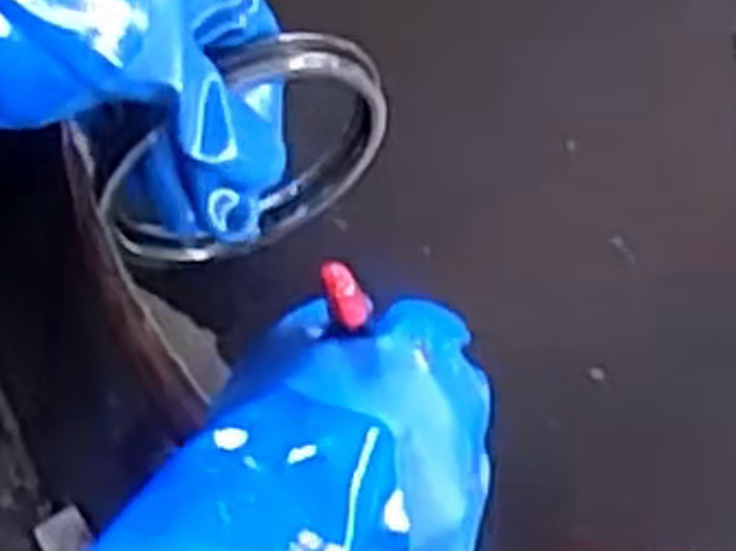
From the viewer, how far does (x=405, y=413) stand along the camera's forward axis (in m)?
0.515

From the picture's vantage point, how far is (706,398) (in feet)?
2.206

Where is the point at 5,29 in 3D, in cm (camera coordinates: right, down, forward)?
(-12.3, -8.3, 46.6)

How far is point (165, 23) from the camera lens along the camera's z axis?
19.36 inches

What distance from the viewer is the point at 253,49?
0.546 meters

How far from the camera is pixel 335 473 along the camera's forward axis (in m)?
0.501

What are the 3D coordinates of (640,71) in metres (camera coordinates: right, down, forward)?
(0.136, -0.103, 0.719)

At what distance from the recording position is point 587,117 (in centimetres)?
70.7

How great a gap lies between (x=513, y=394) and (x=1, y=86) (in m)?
0.283

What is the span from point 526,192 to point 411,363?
0.189 m

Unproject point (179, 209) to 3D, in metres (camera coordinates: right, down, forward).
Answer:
(-0.076, -0.026, 0.561)

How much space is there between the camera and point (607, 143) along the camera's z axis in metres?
0.704

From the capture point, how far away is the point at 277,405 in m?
0.515

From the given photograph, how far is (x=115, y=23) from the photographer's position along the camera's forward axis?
1.584 feet
